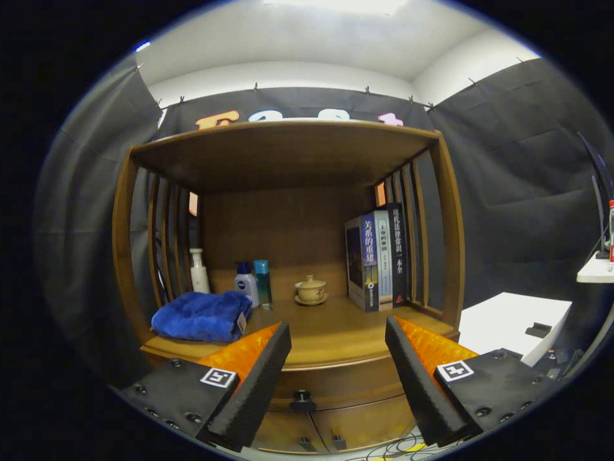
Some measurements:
Q: what depth is the countertop at column 329, row 330 at
[A] 36.1 centimetres
[B] 25.7 centimetres
A: A
Q: Measure how much further back the spot at column 480, row 336 is relative to the closed wooden drawer at column 336, row 382.
[A] 7.7 centimetres
[B] 5.0 centimetres
[C] 11.9 centimetres
A: C
Q: What's the depth of the spot at column 202, row 239 in this frame?
[A] 60.6 centimetres
[B] 154.8 centimetres
[C] 37.9 centimetres
[D] 96.8 centimetres
A: A
